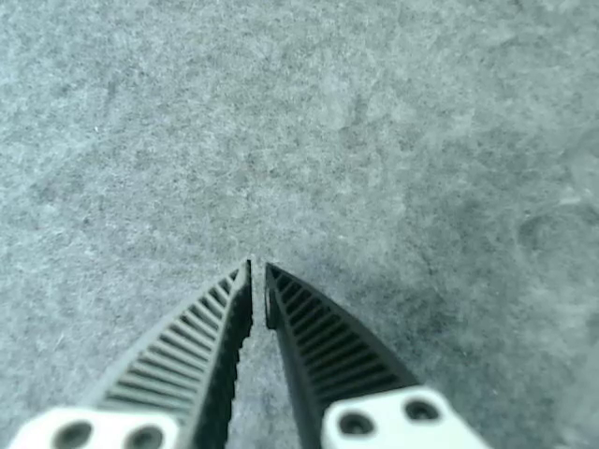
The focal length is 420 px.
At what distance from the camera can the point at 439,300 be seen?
14.5 centimetres

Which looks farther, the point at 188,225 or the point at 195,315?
the point at 188,225

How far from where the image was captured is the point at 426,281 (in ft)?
0.480

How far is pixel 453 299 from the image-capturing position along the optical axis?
0.144 m

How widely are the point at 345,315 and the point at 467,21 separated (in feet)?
0.446

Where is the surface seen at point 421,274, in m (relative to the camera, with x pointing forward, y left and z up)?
(0.147, -0.043, -0.016)

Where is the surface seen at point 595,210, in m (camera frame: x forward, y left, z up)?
(0.151, -0.106, 0.007)

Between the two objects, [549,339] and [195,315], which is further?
[549,339]

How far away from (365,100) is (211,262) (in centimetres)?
8.5

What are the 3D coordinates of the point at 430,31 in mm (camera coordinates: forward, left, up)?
(170, -52, 79)

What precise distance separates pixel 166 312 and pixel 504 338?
0.376 ft

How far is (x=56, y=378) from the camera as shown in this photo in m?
0.142

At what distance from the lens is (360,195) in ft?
0.505

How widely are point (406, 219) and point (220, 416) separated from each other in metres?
0.093

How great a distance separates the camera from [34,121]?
165mm

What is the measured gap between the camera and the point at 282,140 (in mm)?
160

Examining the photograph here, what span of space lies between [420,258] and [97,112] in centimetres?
13.4

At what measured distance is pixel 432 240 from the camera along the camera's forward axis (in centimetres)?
14.9

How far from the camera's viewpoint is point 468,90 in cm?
16.3

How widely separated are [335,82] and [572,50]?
9.4 cm

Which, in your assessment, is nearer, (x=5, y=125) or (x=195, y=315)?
(x=195, y=315)
